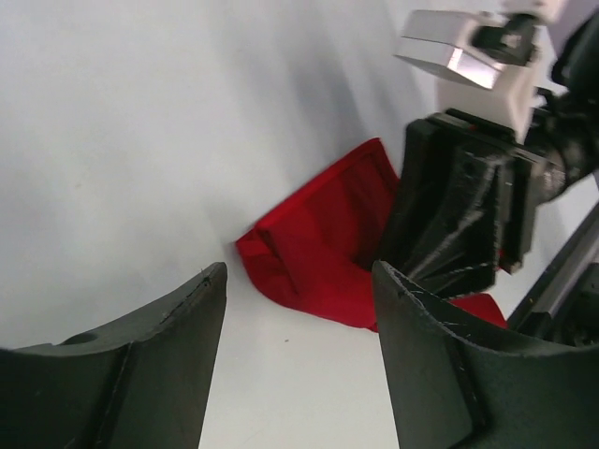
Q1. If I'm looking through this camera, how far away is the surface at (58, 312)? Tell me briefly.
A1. Around 15.5 centimeters.

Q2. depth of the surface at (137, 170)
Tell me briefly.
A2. About 18.2 centimeters.

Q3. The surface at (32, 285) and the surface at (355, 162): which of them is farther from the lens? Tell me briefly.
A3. The surface at (355, 162) lies farther out.

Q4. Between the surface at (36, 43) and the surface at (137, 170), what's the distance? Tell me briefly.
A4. Just about 6.9 centimeters.

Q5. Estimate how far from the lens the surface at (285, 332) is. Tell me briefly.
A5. The depth is 21.8 centimeters.

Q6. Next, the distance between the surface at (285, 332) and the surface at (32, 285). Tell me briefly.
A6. approx 13.0 centimeters

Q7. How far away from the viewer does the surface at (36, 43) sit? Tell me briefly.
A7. Close to 16.3 centimeters.

